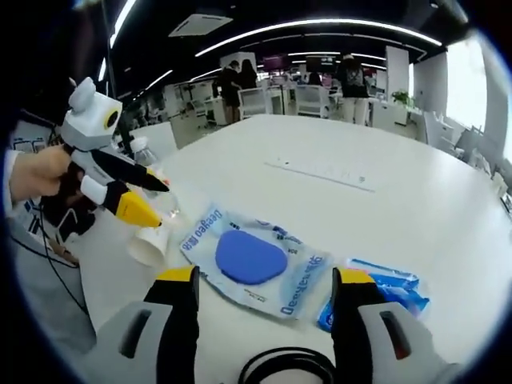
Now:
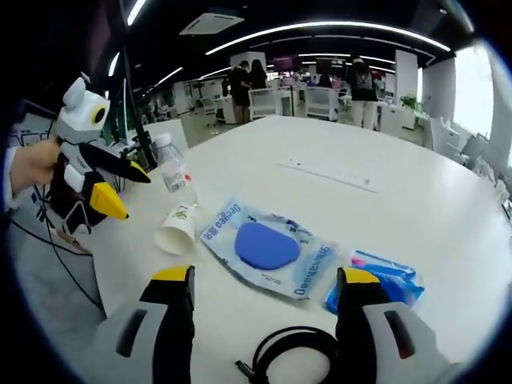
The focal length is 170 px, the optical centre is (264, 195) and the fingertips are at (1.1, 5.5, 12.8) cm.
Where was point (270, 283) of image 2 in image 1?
[254, 301]
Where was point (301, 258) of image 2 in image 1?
[289, 270]
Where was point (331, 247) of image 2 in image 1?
[323, 257]
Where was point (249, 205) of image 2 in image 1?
[231, 210]
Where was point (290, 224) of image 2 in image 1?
[277, 231]
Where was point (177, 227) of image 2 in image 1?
[144, 239]
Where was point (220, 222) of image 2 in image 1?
[200, 230]
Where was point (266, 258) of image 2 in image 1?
[250, 270]
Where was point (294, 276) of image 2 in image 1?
[281, 291]
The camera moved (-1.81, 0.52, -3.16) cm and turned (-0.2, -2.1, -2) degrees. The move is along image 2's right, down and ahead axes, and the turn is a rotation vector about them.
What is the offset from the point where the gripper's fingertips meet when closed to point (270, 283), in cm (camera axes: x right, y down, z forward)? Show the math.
Same point in image 1: (254, 301)
Lens distortion: too large to triangulate
Estimated depth ≈ 20.2 cm
Right of the camera ≈ 0.8 cm
Down from the camera ≈ 11.7 cm
Offset = (right, down, depth) − fingertips = (0.8, 11.7, 20.2) − (1.1, 5.5, 12.8) = (-0.3, 6.2, 7.4) cm
Between the fingers? no
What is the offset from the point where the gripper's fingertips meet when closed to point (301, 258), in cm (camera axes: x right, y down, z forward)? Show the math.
Same point in image 1: (289, 270)
Lens distortion: too large to triangulate
Estimated depth ≈ 23.3 cm
Right of the camera ≈ 5.4 cm
Down from the camera ≈ 9.3 cm
Offset = (right, down, depth) − fingertips = (5.4, 9.3, 23.3) − (1.1, 5.5, 12.8) = (4.3, 3.8, 10.5) cm
Between the fingers? no
